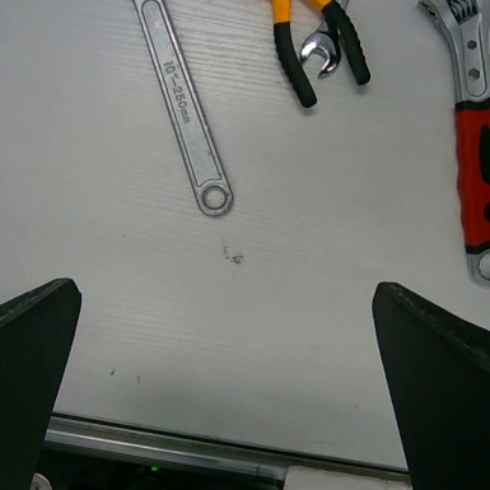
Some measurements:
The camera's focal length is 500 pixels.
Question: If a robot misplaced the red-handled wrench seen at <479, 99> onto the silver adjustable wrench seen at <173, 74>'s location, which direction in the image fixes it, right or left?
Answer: Right

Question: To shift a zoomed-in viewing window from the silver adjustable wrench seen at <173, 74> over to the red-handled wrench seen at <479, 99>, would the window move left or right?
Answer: Right

